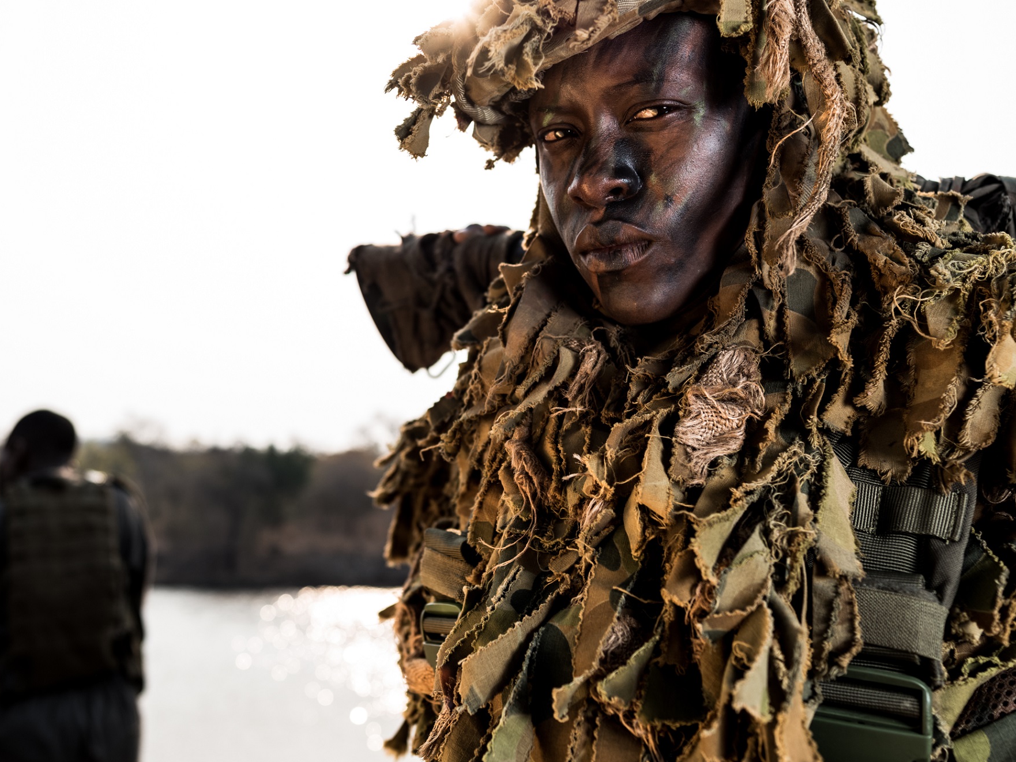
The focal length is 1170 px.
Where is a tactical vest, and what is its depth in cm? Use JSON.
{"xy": [63, 587], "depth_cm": 226.5}
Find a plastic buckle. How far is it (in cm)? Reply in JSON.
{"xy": [879, 746], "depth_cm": 76.2}
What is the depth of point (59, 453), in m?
2.494
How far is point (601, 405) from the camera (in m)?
0.981
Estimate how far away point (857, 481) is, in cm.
83.7
